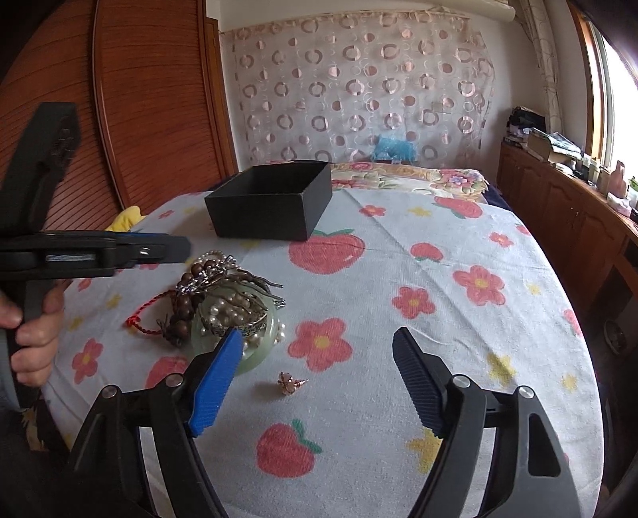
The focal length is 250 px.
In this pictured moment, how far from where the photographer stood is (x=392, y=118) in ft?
5.618

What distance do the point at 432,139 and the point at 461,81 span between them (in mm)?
616

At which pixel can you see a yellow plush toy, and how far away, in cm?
(125, 216), 54.5 cm

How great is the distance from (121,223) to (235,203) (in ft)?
1.816

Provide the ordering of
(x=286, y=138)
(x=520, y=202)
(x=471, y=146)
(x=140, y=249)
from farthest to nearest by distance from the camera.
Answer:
1. (x=286, y=138)
2. (x=471, y=146)
3. (x=520, y=202)
4. (x=140, y=249)

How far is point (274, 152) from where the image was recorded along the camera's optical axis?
213.7 centimetres

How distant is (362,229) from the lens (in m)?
0.281

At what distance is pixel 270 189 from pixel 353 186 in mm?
883

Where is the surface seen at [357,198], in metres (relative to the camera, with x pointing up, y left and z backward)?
(0.104, -0.059, -0.351)

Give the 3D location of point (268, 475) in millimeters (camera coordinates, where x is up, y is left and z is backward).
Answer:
(-113, 27, -96)

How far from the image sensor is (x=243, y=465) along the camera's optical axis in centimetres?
10.0

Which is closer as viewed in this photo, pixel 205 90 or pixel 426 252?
pixel 426 252

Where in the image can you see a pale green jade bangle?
(252, 360)

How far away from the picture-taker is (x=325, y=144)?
6.506 ft

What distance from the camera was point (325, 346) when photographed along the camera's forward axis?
0.165m

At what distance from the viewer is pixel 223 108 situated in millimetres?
1841

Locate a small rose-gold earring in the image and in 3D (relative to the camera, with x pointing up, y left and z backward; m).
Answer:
(290, 383), at (-0.069, 0.016, -0.135)

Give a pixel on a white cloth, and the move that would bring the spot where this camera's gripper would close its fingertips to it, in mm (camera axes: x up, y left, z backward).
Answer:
(398, 279), offset (27, -70, -80)

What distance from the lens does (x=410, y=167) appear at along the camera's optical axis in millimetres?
1262

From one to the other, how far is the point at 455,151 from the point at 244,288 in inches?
84.90

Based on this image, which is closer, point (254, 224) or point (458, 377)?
point (458, 377)
